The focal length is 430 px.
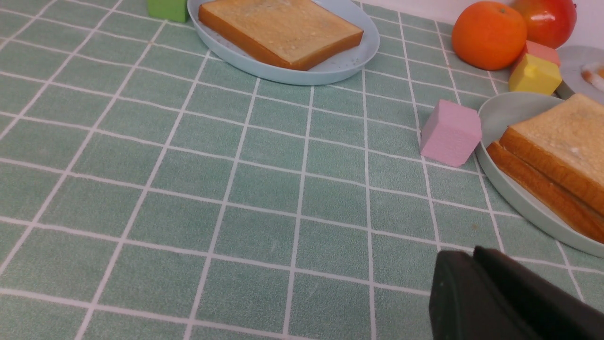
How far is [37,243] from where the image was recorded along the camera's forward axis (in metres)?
0.218

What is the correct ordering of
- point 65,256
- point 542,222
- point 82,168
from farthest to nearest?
1. point 542,222
2. point 82,168
3. point 65,256

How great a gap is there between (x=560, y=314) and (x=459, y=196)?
244mm

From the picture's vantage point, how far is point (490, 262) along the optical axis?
0.106 meters

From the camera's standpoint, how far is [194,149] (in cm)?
29.1

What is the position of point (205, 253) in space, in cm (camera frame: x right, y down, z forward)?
(-5.5, 4.3, 23.6)

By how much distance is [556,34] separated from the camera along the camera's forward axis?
1.529ft

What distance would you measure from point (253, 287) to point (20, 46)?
0.874ft

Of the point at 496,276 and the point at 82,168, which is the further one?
the point at 82,168

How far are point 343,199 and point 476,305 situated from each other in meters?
0.200

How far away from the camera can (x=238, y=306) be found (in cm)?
21.9

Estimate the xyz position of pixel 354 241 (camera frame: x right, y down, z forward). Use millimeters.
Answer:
(31, 41, 266)

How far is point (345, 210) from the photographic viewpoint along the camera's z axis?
283mm

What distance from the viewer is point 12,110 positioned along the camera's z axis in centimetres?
27.8

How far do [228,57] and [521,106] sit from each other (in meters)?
0.276

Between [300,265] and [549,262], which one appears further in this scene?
[549,262]

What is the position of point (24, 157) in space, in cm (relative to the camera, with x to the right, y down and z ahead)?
(-16.6, -1.1, 25.4)

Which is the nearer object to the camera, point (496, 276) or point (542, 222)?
point (496, 276)

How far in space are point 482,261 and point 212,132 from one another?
0.235 metres

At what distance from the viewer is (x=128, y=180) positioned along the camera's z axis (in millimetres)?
260

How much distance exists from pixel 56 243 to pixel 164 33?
0.230 meters

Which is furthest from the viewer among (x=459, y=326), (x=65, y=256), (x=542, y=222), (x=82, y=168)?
(x=542, y=222)

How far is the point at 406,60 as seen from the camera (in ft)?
1.469
